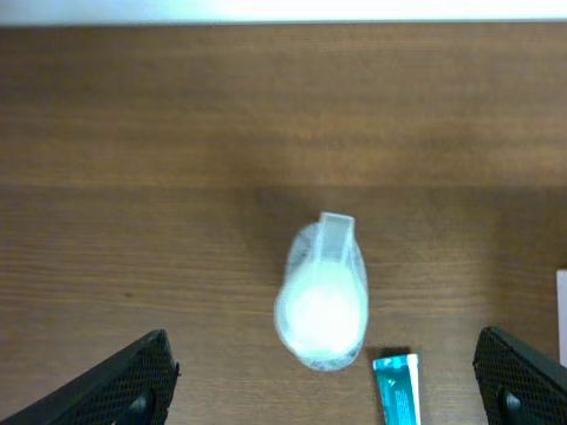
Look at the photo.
### Estimate the left/right move needed to align the gripper with the toothpaste at (x=395, y=370). Answer in cm. Round it. Just the number. Use signs: + is right.
5

### wrist cam: the toothpaste at (x=395, y=370) above or below the jaws' center line, how far
Answer in cm. Round it. Just the number. Count down as positive.
17

### How far must I push the gripper forward so the fingertips line up with the toothpaste at (x=395, y=370) in cm? Round it. Just the number.
14

